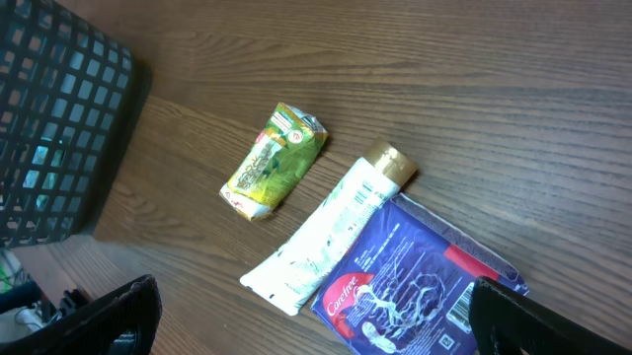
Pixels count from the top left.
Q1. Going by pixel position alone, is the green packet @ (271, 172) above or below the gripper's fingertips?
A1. above

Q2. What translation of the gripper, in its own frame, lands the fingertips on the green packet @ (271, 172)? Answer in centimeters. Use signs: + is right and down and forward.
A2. -4.8, 7.3, 25.4

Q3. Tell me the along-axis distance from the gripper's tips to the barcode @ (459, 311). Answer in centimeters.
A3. 9.8

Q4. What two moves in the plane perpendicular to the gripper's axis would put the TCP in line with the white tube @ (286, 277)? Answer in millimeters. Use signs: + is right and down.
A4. -27, 154

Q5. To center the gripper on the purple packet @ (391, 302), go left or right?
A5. right

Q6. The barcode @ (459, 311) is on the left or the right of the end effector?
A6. right

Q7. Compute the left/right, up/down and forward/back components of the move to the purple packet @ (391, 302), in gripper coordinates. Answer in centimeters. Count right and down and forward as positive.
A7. 6.1, 12.5, 11.7

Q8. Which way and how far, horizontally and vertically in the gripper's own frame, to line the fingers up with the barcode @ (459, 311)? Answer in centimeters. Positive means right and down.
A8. 10.6, 11.4

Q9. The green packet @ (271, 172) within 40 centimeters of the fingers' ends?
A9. yep

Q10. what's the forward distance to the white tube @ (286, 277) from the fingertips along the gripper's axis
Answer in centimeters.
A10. 17.6

